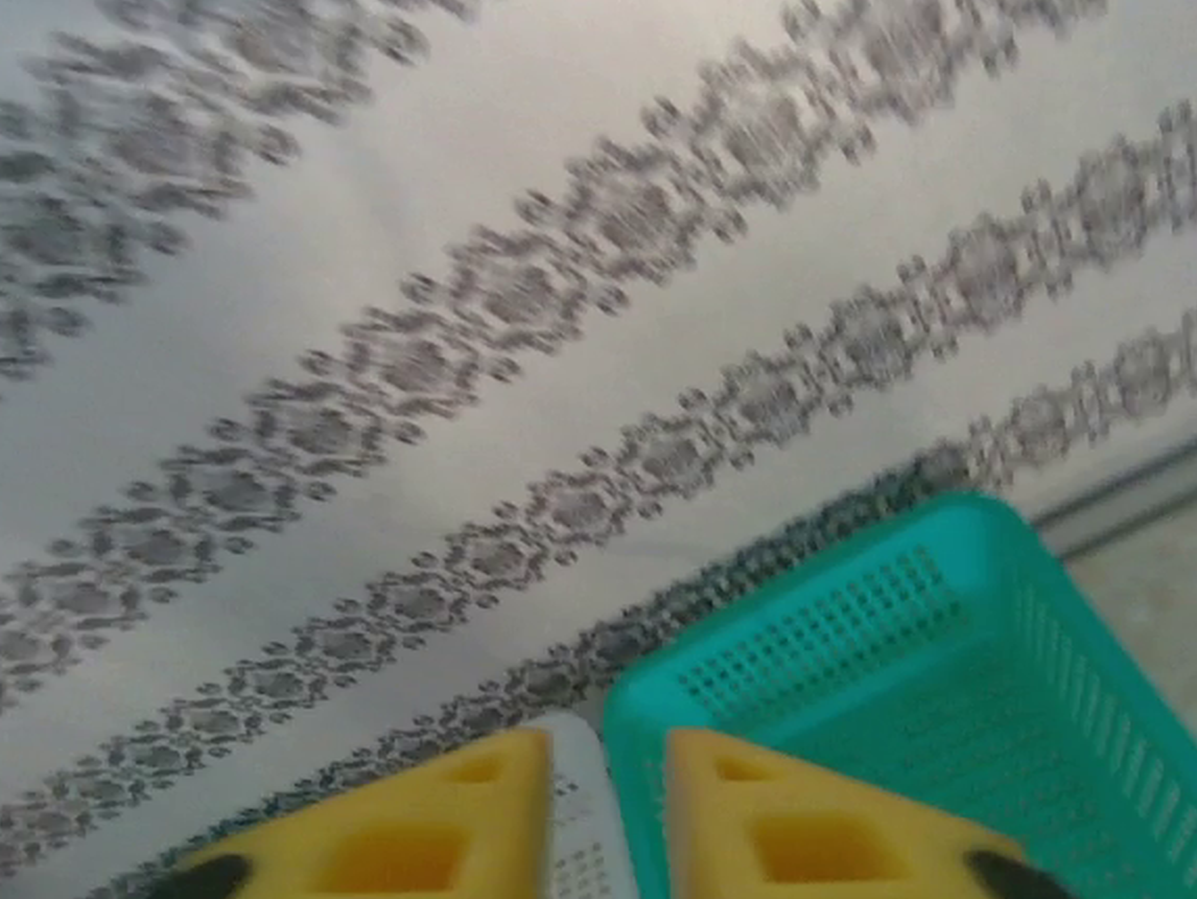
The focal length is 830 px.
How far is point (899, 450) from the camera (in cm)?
46.8
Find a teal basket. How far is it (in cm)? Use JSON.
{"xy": [930, 659], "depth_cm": 50.3}
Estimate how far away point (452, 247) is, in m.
0.333
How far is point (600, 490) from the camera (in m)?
0.450
